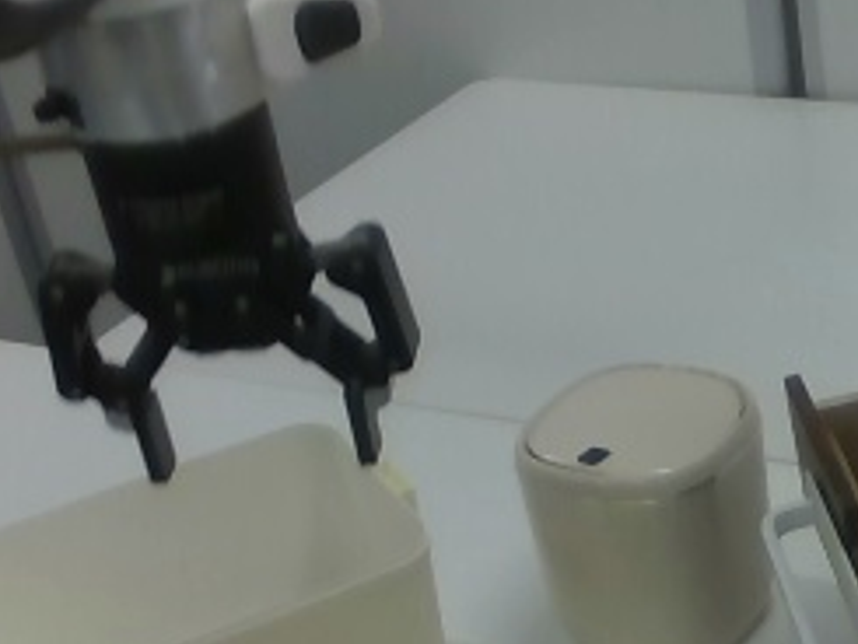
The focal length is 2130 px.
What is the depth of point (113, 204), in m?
0.833
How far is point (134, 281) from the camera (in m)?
0.872
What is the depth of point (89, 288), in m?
0.881
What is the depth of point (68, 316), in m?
0.880
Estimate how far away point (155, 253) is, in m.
0.837
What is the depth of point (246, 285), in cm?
86.9
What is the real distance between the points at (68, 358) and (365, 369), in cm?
12.4
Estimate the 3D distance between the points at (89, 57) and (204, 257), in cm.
8.9
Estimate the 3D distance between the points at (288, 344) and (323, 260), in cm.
3.8
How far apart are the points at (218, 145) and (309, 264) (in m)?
0.069
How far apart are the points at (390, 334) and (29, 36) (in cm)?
20.5
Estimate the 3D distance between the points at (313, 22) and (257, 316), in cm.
12.1
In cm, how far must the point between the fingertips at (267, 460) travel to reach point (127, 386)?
6.9
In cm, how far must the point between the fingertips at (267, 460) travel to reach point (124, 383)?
7.1
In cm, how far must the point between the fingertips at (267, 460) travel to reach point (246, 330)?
7.1
